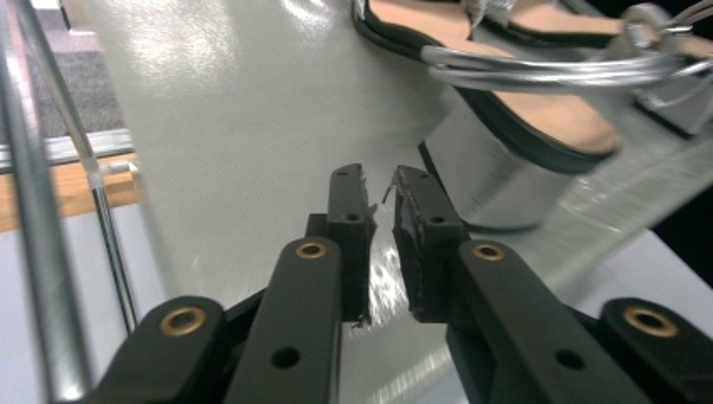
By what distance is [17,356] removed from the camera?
0.227 m

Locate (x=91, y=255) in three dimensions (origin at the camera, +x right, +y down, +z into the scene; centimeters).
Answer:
(-19.9, 4.0, 27.2)

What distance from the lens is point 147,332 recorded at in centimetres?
5.6

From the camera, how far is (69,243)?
27.4 centimetres

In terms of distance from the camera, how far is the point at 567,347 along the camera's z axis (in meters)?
0.052

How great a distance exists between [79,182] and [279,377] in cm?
33.9

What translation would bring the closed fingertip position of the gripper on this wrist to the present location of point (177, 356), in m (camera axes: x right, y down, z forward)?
(-0.030, 0.027, -0.056)

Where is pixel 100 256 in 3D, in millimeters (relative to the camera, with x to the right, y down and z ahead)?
(-193, 41, 273)

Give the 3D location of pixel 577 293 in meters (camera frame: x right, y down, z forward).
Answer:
(0.244, 0.101, 0.401)

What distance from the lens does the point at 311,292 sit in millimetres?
64

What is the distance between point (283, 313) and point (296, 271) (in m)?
0.012

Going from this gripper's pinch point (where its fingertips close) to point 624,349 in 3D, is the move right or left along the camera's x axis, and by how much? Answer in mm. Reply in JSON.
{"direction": "right", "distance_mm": 38}

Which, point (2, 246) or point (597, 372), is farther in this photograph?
point (2, 246)

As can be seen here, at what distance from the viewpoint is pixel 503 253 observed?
0.076 m

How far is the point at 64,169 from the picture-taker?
306 millimetres

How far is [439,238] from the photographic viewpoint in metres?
0.084

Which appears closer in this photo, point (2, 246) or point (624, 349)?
point (624, 349)

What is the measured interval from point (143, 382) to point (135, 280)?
26.2cm

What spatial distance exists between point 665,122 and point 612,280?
200mm

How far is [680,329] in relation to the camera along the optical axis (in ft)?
0.194

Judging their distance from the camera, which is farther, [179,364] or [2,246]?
[2,246]

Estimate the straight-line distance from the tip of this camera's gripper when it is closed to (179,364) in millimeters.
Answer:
70

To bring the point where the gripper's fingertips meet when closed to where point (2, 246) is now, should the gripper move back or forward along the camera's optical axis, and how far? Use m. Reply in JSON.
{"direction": "forward", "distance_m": 0.152}

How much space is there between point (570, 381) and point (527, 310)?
0.014m
